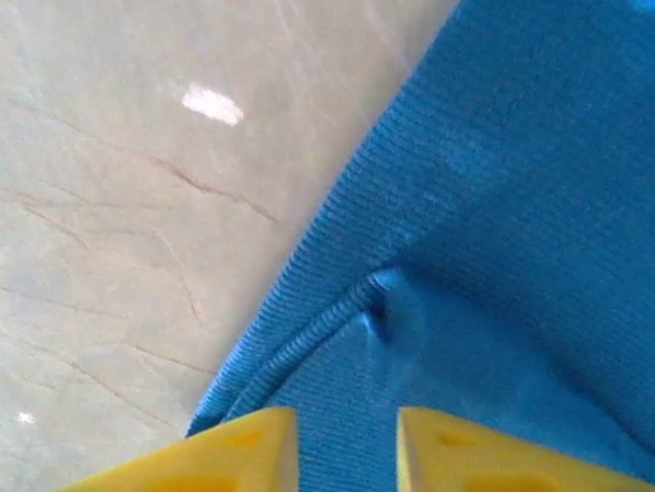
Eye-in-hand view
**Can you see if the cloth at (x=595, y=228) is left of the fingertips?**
No

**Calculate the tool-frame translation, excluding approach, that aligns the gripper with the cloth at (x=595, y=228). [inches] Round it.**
2 in to the right and 1 in up

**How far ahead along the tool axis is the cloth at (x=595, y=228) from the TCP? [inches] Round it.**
About 1 in

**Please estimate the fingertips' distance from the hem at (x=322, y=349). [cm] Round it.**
About 3 cm

